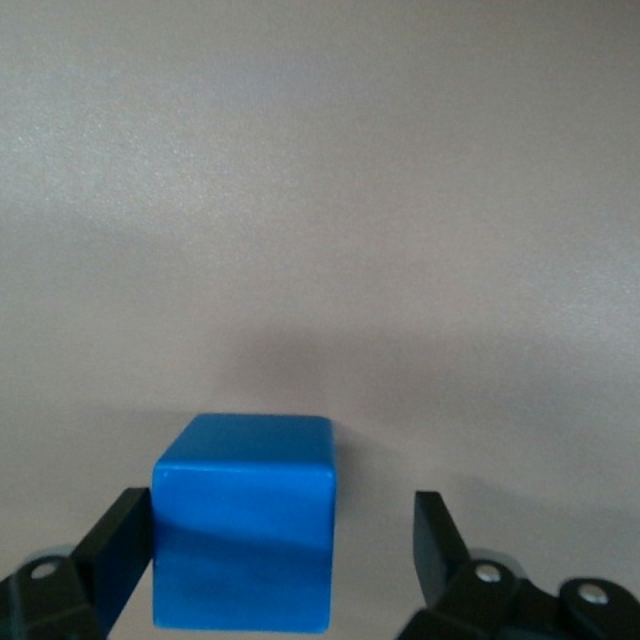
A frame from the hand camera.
1. left or right of the gripper, the blue block near (243, 483)?
left
